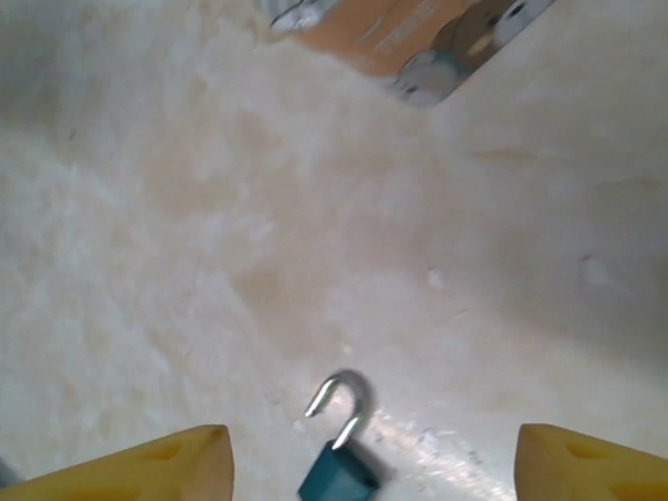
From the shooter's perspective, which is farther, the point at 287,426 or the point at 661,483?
the point at 287,426

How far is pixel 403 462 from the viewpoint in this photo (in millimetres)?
184

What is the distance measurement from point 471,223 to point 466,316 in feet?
0.10

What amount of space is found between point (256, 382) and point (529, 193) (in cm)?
13.2

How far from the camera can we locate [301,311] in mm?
213

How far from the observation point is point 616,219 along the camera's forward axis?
0.496 feet

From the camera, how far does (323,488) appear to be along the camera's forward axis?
0.625 ft

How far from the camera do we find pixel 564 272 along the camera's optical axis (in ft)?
0.52

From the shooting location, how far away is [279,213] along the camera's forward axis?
0.728 feet

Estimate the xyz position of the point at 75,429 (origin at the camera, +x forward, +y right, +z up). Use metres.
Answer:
(0.290, -0.135, -0.094)

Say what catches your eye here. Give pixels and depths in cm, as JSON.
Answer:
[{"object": "tiny dark teal padlock", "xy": [336, 481], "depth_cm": 18.7}]

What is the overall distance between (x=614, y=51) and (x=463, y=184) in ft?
0.20

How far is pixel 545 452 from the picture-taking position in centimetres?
7.7

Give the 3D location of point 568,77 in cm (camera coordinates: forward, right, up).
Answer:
(16.1, 7.3, 5.4)

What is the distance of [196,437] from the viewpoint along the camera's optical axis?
0.279ft

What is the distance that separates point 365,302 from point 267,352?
51 millimetres

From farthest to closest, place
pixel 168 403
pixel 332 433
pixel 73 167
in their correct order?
pixel 73 167
pixel 168 403
pixel 332 433

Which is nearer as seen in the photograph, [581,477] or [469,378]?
[581,477]
